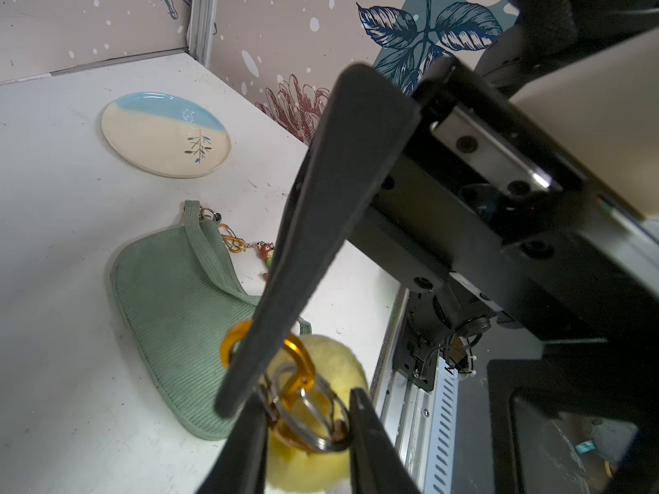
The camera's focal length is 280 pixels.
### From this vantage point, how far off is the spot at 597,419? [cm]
9.2 cm.

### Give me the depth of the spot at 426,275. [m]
0.105 m.

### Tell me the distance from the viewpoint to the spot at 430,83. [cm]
7.6 cm.

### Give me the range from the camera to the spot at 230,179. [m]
0.500 m.

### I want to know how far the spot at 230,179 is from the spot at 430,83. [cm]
48.0 cm.

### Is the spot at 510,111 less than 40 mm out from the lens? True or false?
False.

